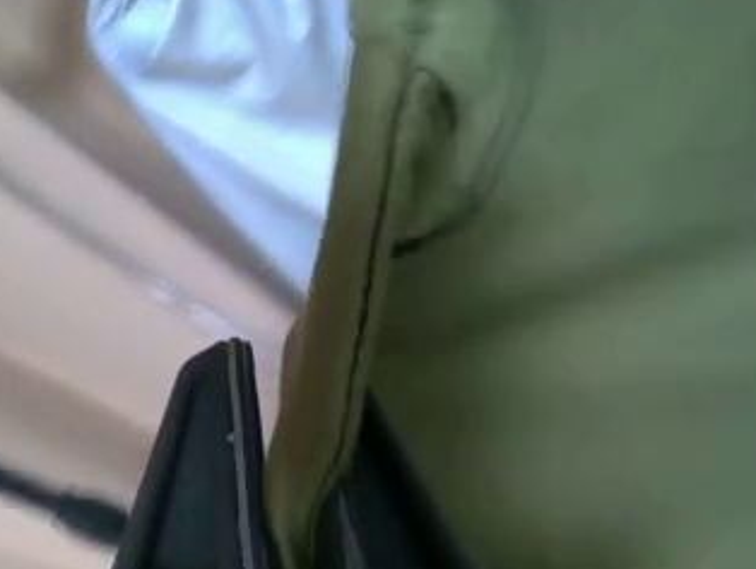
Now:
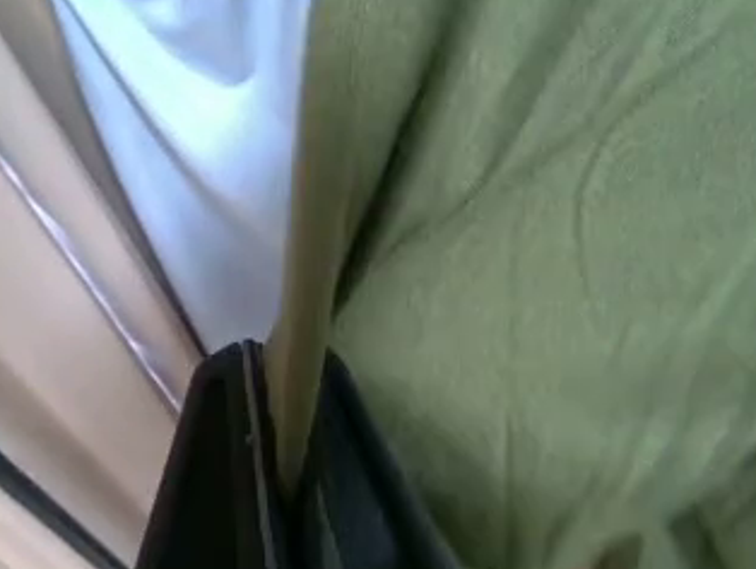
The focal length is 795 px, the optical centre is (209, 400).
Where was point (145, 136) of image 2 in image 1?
[266, 209]
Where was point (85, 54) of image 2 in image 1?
[189, 154]
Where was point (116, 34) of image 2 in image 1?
[209, 128]
